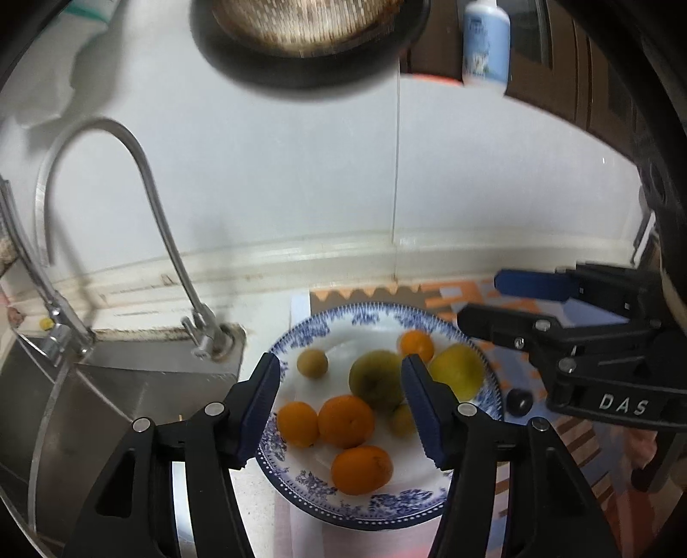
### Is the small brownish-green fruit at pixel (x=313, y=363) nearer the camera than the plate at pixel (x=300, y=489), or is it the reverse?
The plate.

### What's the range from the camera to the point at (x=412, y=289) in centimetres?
31.1 cm.

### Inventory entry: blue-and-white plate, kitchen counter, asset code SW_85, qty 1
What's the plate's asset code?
SW_85

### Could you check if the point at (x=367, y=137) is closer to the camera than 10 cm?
No.

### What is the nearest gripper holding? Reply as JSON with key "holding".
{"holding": null}

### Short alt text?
Robot gripper over a plate of fruit beside a sink

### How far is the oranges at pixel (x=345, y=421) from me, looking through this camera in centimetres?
16.0 cm.

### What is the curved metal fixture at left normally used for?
Dispensing water

